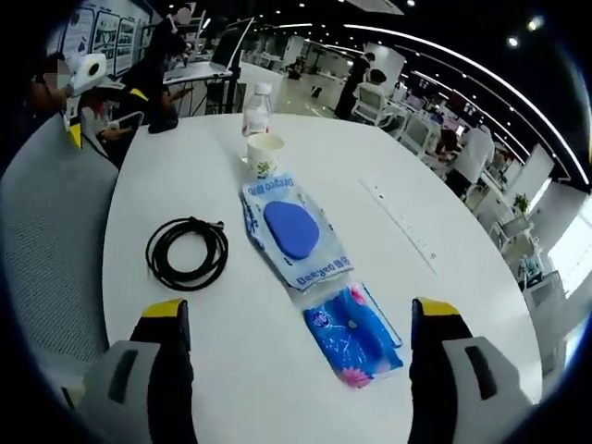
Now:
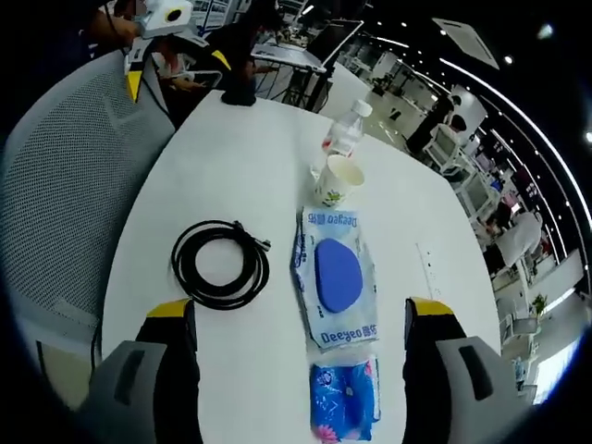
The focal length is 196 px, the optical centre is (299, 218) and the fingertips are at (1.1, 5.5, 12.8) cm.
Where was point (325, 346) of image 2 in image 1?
[303, 287]
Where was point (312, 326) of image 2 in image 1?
[285, 276]
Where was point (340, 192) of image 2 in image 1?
[267, 161]
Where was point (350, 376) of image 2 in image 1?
[343, 308]
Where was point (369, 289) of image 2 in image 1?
[326, 230]
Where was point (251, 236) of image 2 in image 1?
[206, 222]
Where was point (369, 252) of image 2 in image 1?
[314, 201]
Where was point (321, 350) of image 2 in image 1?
[301, 291]
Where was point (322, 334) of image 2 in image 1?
[298, 279]
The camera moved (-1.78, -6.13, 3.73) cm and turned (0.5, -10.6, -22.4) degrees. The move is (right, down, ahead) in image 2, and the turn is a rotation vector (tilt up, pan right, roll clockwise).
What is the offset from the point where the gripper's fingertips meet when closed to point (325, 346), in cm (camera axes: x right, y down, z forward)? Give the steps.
In image 1: (303, 287)
Lens distortion: too large to triangulate
Depth ≈ 19.8 cm
Right of the camera ≈ 3.1 cm
Down from the camera ≈ 15.5 cm
Offset = (right, down, depth) − fingertips = (3.1, 15.5, 19.8) − (1.1, 5.5, 12.8) = (2.0, 10.0, 7.0) cm
Would the fingertips close on that exact spot? no
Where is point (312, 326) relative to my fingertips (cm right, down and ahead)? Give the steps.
In image 1: (285, 276)
Lens distortion: too large to triangulate
Depth ≈ 21.7 cm
Right of the camera ≈ 1.6 cm
Down from the camera ≈ 13.6 cm
Offset = (right, down, depth) − fingertips = (1.6, 13.6, 21.7) − (1.1, 5.5, 12.8) = (0.5, 8.1, 8.9) cm
Would the fingertips close on that exact spot? no
